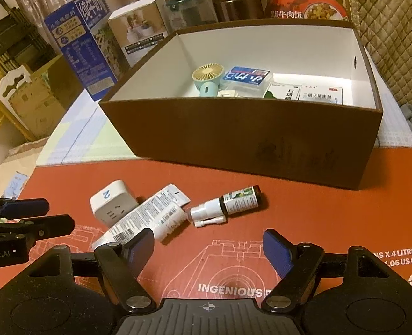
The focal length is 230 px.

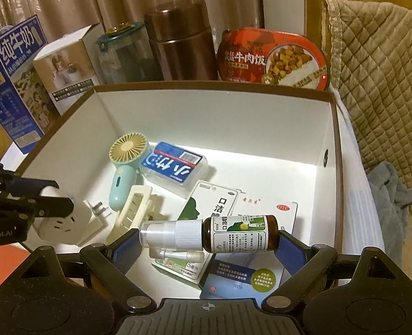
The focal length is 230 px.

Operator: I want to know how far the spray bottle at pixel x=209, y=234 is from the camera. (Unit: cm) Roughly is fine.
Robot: It's roughly 13 centimeters from the lens.
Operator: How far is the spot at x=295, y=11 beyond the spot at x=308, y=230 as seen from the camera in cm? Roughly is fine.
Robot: 20 centimeters more distance.
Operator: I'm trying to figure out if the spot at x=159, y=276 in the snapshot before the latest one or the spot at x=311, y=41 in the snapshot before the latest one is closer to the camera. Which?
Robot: That's the spot at x=159, y=276 in the snapshot before the latest one.
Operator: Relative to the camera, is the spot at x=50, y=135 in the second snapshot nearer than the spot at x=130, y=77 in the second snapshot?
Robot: yes
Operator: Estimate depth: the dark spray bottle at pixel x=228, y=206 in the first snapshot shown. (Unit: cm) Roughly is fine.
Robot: It's about 26 centimeters away.
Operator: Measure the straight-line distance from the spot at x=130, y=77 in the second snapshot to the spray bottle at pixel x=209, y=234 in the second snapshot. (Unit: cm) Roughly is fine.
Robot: Around 40 centimeters, point to point.
